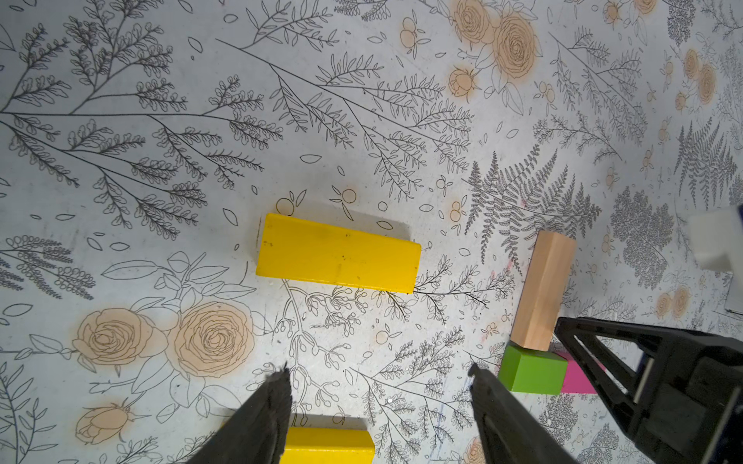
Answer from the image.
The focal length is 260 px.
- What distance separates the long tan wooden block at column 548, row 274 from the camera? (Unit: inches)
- About 8.0 in
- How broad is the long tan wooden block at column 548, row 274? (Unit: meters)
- About 0.031 m
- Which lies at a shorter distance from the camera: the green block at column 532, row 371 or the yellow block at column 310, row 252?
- The yellow block
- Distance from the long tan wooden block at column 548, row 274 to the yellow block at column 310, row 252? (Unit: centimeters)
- About 18.2 cm
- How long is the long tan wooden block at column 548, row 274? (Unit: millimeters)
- About 87 mm
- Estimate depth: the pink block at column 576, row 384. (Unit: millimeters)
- About 233 mm
